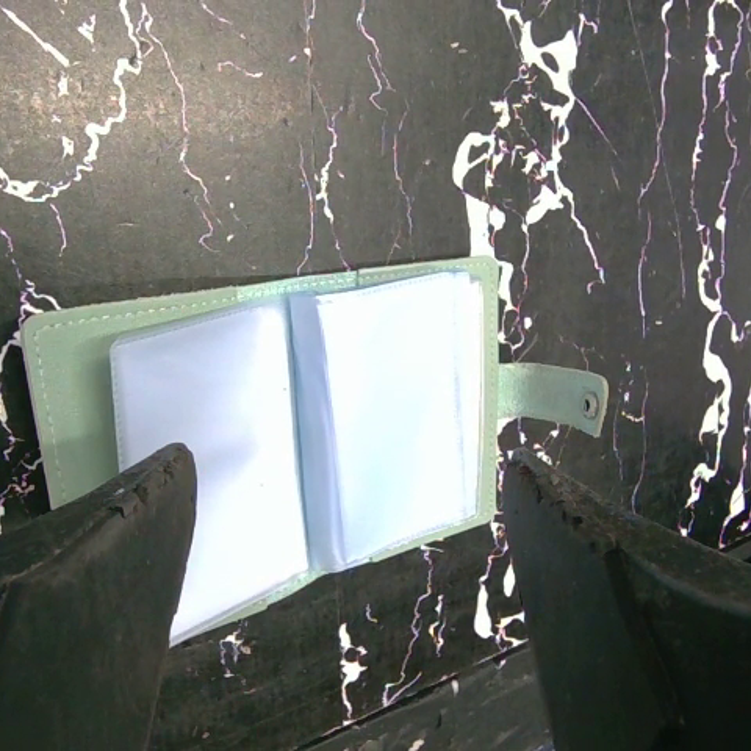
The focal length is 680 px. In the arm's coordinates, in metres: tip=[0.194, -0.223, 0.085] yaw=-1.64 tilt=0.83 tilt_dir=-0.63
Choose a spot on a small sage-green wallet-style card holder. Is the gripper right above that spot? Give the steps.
Small sage-green wallet-style card holder: pixel (329, 387)
Going straight down, the gripper lands at: (240, 404)
Gap right in the picture ≈ 0.026 m
Gap up in the picture ≈ 0.004 m
Picture right, in the arm's axes = (cos(yaw), sin(yaw)) = (cos(-1.64), sin(-1.64)) = (-0.069, -0.998)
Picture up, in the arm's axes = (-sin(yaw), cos(yaw)) = (0.998, -0.069)
Move = gap right × picture right + gap up × picture up = 0.026 × (-0.069, -0.998) + 0.004 × (0.998, -0.069) = (0.002, -0.026) m
Goal = tip + move = (0.194, -0.223) + (0.002, -0.026) = (0.196, -0.249) m
Length of the move = √(0.002² + (-0.026)²) = 0.026 m
Lined up (within 0.02 m)? 0.026 ≥ 0.02, so no
